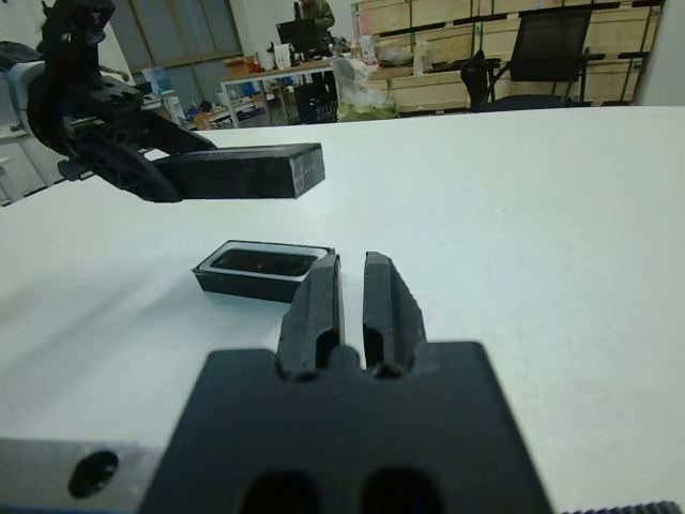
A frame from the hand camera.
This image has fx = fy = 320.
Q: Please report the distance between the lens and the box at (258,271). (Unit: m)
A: Estimated at 0.236 m.
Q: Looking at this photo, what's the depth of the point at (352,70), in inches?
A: Approximately 91.7 in.
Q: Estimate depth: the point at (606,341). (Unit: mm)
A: Roughly 174 mm from the viewpoint.
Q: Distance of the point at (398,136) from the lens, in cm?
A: Depth: 55.9 cm.
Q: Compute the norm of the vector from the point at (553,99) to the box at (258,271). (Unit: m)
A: Roughly 2.186 m.
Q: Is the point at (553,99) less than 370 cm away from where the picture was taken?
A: yes
